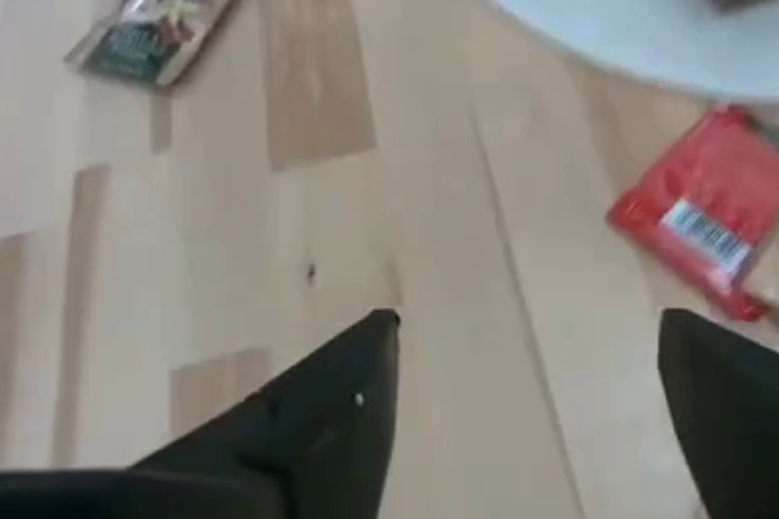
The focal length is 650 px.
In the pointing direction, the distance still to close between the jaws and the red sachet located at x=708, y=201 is 5.3 in.
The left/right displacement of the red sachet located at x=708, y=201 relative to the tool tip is 3.1 in to the right.
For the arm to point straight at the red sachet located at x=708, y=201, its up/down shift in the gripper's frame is 0.9 in down.
